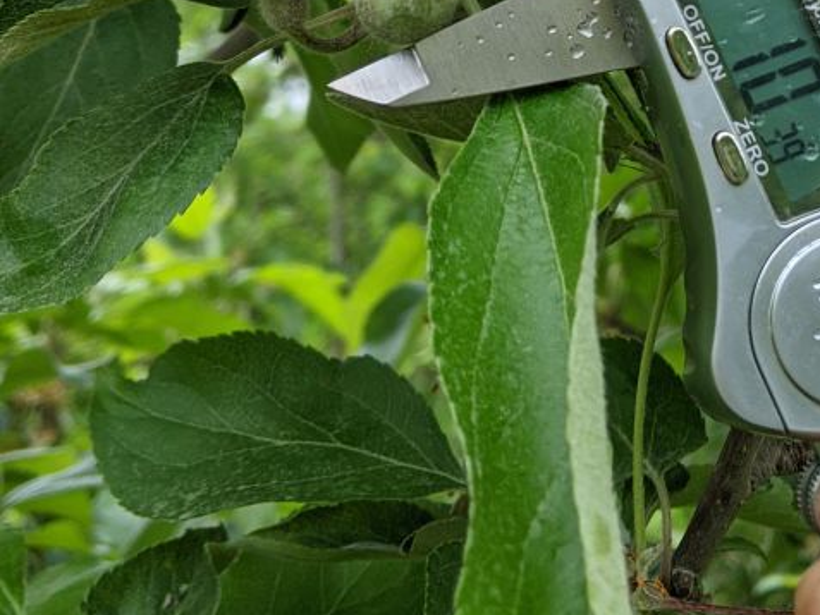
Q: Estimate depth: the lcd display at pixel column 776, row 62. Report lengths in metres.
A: The lcd display at pixel column 776, row 62 sits about 0.305m away.
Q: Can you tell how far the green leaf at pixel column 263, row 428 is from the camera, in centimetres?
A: 36.3cm.
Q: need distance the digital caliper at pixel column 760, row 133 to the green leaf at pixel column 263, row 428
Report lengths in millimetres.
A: Straight line: 102mm.
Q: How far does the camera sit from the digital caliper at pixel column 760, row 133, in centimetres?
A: Somewhere near 30.2cm.
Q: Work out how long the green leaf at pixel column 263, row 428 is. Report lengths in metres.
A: 0.050m, roughly.
